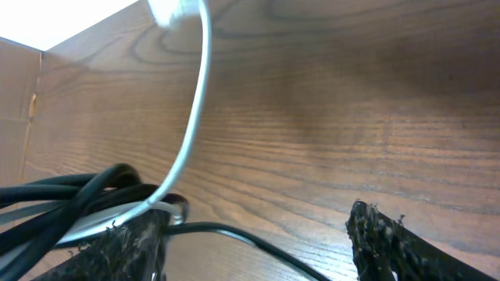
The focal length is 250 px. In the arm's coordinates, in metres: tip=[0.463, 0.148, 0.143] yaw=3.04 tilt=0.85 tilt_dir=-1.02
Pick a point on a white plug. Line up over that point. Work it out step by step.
White plug: pixel (166, 16)
Where the gripper would land: (347, 211)
Error right in the picture ≈ -0.253 m
Error up in the picture ≈ 0.289 m
Picture right, in the arm's axes = (cos(yaw), sin(yaw)) = (cos(3.04), sin(3.04)) = (-0.995, 0.101)
Picture up, in the arm's axes = (-sin(yaw), cos(yaw)) = (-0.101, -0.995)
Move = error right × picture right + error up × picture up = -0.253 × (-0.995, 0.101) + 0.289 × (-0.101, -0.995) = (0.223, -0.313) m
New position = tip + move = (0.463, 0.148) + (0.223, -0.313) = (0.686, -0.165) m
Distance to move = √(0.223² + (-0.313)²) = 0.384 m
Lined up already (within 0.02 m)? 0.384 ≥ 0.02, so no
